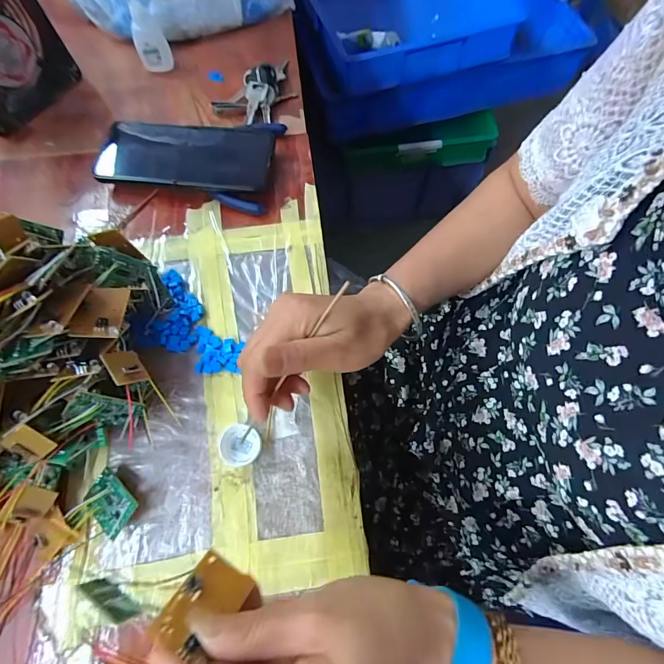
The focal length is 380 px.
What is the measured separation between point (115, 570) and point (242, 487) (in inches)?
4.04

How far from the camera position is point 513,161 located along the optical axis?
354 mm

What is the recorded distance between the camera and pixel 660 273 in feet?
0.58

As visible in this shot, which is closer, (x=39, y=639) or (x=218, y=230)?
(x=39, y=639)

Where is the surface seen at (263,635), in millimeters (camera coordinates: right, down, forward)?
(-30, 134, 166)

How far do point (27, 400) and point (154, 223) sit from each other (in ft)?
0.67

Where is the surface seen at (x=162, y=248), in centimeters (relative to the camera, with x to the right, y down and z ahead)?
(-16.7, -8.2, 37.1)

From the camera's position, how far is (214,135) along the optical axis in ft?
1.33

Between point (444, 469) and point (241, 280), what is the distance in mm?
265

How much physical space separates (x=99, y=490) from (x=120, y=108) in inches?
16.64

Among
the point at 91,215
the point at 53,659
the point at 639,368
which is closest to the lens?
the point at 639,368

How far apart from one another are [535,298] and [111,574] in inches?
13.79

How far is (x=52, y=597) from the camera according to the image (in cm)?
26.8

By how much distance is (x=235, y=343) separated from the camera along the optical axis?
1.070ft

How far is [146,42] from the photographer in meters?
0.46

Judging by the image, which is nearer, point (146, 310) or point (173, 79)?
point (146, 310)

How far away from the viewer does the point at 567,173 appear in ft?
0.92

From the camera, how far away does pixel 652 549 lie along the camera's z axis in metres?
0.17

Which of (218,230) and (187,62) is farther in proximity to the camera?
(187,62)

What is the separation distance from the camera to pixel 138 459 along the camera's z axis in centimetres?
29.7

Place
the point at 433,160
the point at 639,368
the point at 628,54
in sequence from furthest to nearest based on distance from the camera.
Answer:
1. the point at 433,160
2. the point at 628,54
3. the point at 639,368

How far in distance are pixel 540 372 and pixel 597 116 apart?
0.542ft

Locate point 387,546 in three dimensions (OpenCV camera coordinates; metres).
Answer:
(0.056, 0.215, 0.379)
